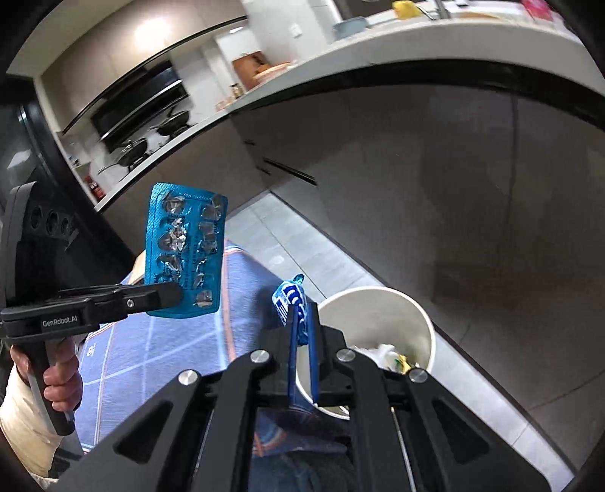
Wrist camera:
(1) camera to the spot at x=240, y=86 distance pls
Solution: 1548 millimetres
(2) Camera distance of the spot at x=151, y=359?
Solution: 262 millimetres
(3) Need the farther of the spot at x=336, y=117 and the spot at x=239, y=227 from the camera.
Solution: the spot at x=239, y=227
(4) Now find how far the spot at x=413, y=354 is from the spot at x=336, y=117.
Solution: 515 millimetres
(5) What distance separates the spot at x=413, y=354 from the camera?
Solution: 351 millimetres
